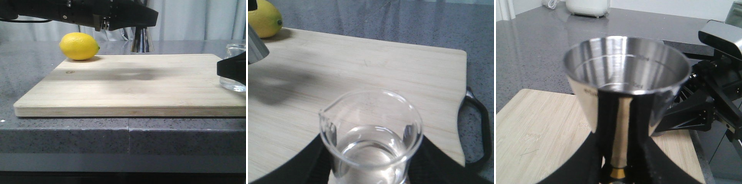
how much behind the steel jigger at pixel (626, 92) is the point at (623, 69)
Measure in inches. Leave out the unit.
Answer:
1.8
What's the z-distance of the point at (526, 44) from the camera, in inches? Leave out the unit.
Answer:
21.6
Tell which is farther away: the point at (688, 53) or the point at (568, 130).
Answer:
point at (688, 53)
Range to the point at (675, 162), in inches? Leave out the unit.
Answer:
9.1
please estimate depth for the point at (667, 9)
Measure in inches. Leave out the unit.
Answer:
48.3
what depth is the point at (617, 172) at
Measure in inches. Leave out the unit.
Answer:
3.6
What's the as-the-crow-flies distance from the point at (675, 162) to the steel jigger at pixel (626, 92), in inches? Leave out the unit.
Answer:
8.3
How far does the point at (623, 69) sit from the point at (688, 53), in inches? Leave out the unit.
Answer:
29.1
